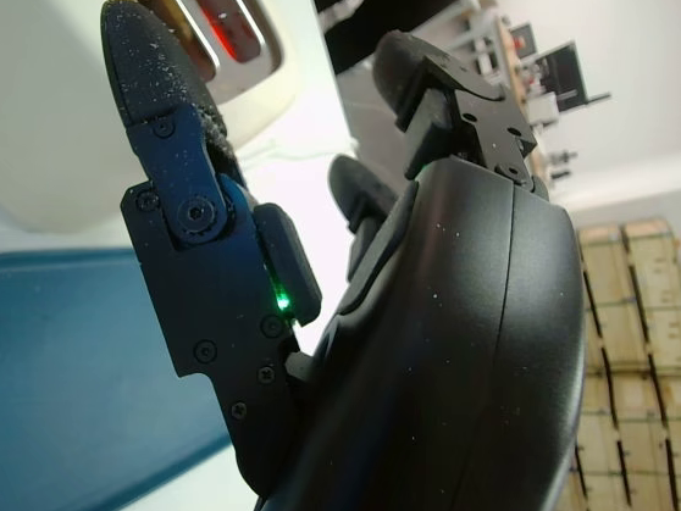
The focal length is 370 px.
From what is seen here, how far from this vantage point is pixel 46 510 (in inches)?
8.45

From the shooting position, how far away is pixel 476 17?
2871 millimetres

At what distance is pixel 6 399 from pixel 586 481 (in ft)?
14.698

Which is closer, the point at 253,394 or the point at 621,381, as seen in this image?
the point at 253,394

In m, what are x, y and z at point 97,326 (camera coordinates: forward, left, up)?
(0.257, 0.176, -0.051)

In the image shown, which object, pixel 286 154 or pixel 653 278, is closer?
pixel 286 154

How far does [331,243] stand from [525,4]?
3608 mm

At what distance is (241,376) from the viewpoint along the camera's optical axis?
6.8cm

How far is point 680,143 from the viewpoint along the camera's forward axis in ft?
9.472

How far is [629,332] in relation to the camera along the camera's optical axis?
343.8 cm

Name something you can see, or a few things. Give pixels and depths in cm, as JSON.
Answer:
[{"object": "toaster", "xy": [17, 90], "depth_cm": 16.9}]

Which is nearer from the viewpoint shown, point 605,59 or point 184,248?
point 184,248

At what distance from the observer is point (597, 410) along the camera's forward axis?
3.542 metres

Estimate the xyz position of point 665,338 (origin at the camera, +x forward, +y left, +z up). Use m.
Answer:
(3.286, -2.811, -0.716)

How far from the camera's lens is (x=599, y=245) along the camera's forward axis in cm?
335.0

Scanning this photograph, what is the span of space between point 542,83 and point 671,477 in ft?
10.929

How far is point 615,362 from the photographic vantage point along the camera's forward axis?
3530 mm

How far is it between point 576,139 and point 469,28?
4.278 feet
